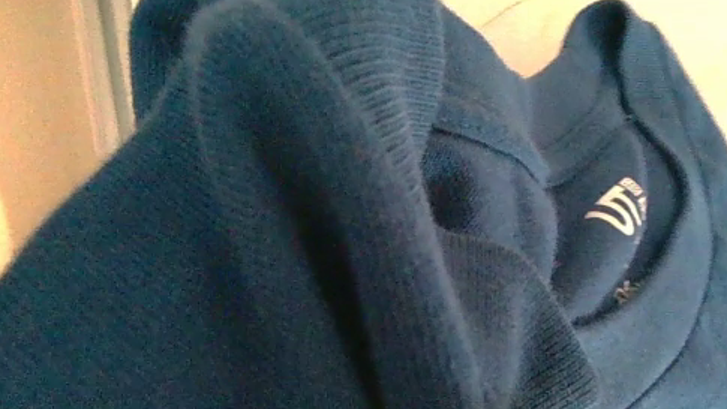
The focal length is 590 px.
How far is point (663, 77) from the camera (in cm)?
23.4
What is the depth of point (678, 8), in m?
0.26
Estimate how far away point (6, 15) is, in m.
0.30
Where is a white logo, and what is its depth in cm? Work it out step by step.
Location: (621, 211)
Opposite edges: (604, 195), (639, 226)
Apparent span = √((639 - 604)² + (226 - 195)²) = 47 px
Actual span ≈ 1.6 cm
Distance from the camera = focal length × actual span / apparent span = 590 × 1.6 / 47 = 20.1 cm
